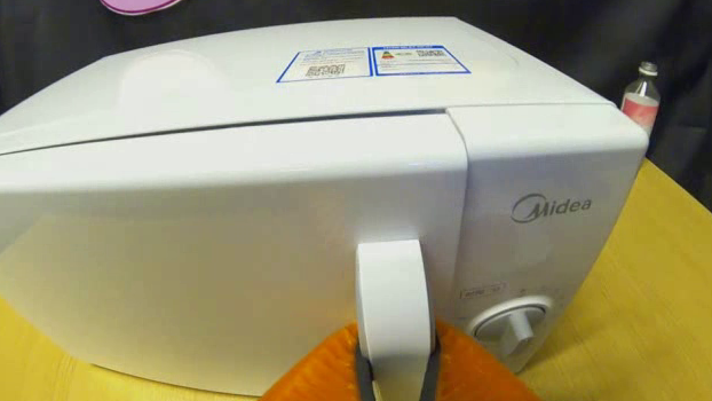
- pixel <497, 246> z-depth (millimeters): 120
- farther from viewpoint pixel <93, 107> vs pixel <583, 395>: pixel <583, 395>
- measured depth of pixel <305, 197> (millimeters): 103
- camera-to-pixel <333, 61> distance (millimeters): 168
